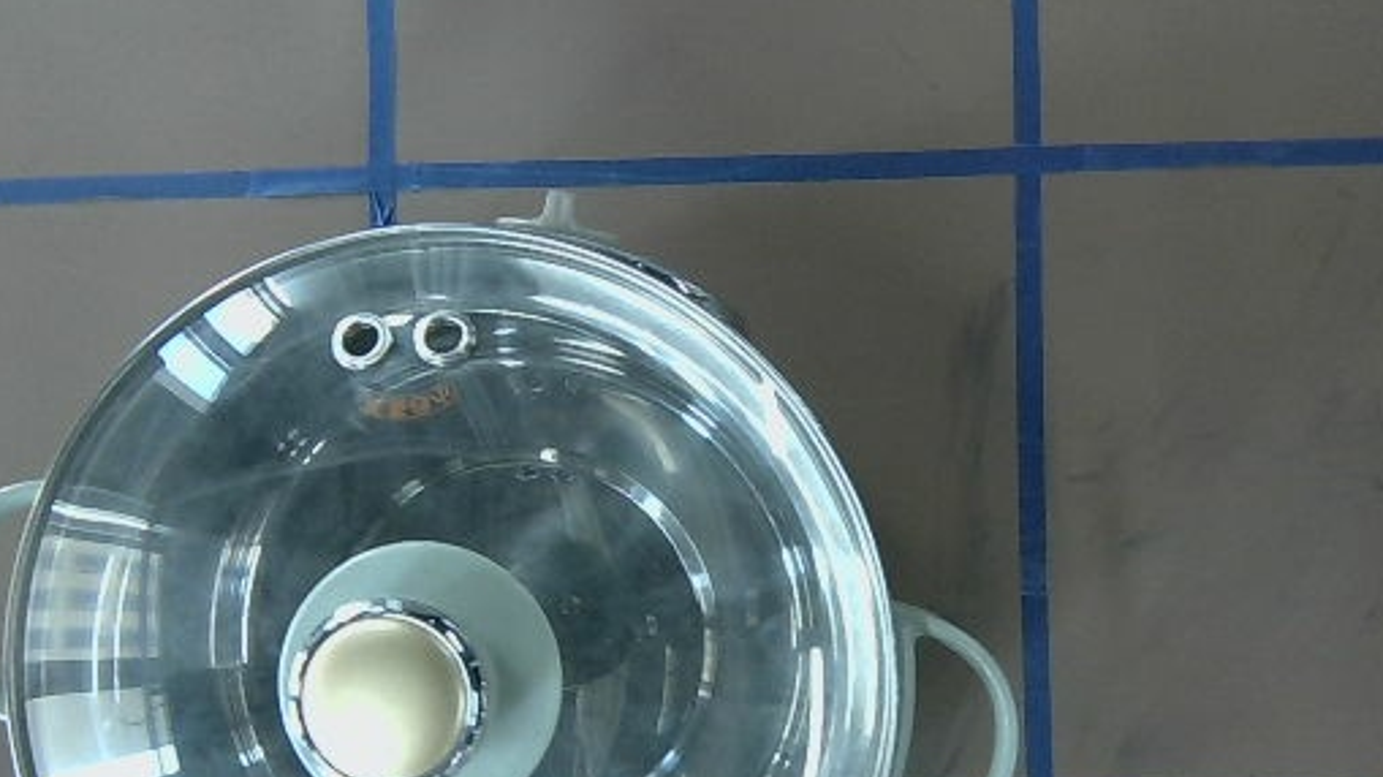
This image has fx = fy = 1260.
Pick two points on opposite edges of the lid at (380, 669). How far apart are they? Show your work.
Real size ≈ 23.9 cm
Edge pixels: (12, 669), (892, 669)
Size in pixels = 892 - 12 = 880 px
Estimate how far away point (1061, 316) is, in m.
0.467
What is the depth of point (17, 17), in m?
0.476
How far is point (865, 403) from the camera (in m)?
0.470
